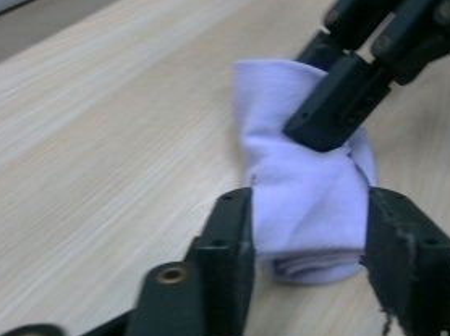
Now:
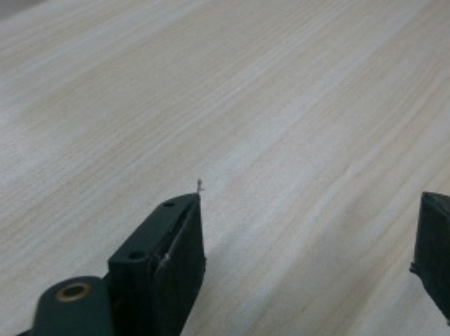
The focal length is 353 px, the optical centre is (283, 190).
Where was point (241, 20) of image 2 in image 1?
[124, 129]
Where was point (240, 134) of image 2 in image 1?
[111, 278]
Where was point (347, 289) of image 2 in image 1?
out of view
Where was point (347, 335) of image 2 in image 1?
out of view
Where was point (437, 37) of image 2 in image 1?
hidden
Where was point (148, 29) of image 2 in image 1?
[11, 152]
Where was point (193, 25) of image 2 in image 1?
[67, 141]
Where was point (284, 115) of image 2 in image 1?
[165, 245]
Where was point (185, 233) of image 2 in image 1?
on the gripper
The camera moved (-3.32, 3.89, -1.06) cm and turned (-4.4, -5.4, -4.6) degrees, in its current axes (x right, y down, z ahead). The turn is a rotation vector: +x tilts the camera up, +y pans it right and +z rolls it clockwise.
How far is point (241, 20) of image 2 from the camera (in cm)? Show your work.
Same point in image 1: (124, 129)
Lens distortion: small
With the camera's turn undone = (124, 129) rotated by (4.4, 5.4, 4.6) degrees = (166, 92)
Shift in x = 166 - 241 = -75 px
Pixels from centre = 166 - 283 = -117 px
Depth = (focal length × move right - pixels from centre × move ahead) / shift = (353 × (-3.32) - (-117) × (-1.06)) / (-75) = (-1171.96 - 124.02) / (-75) = -1295.98 / (-75) = 17.3 cm
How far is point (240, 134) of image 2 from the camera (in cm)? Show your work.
Same point in image 1: (111, 278)
Lens distortion: small
With the camera's turn undone = (111, 278) rotated by (4.4, 5.4, 4.6) degrees = (148, 235)
Shift in y = 235 - 134 = 101 px
Pixels from centre = 235 - 190 = 45 px
Depth = (focal length × move down - pixels from centre × move ahead) / shift = (353 × 3.89 - 45 × (-1.06)) / 101 = (1373.17 - (-47.7)) / 101 = 1420.87 / 101 = 14.1 cm
